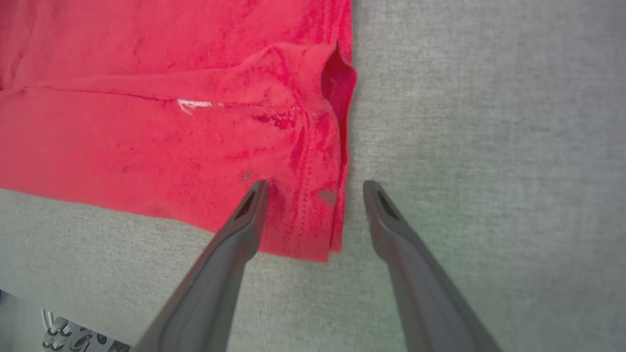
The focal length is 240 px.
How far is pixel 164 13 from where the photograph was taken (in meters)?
0.138

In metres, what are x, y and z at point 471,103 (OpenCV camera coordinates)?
(0.069, -0.030, 0.101)

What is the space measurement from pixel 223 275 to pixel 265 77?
91mm

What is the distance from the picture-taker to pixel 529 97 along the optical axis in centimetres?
9.7

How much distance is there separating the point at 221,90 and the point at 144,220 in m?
0.092

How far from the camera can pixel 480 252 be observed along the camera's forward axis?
102mm

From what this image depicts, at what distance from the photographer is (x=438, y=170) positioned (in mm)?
104

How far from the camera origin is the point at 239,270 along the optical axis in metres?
0.074

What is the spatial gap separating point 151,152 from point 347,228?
4.76 inches

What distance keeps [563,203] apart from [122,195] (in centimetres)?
22.7

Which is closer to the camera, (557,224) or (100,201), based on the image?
(557,224)

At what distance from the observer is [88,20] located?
151 millimetres

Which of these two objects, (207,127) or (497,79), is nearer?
(497,79)

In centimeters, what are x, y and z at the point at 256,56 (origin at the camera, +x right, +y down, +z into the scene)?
(-2.8, -5.8, 11.9)

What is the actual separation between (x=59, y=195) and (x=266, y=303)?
0.166 m

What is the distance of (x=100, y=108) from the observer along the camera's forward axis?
5.78 inches

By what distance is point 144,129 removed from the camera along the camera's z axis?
140 mm

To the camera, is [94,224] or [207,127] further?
[94,224]

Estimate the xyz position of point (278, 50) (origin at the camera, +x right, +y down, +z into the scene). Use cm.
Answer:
(-1.6, -5.7, 11.1)

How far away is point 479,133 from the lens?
0.331ft

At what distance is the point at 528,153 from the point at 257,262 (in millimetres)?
134
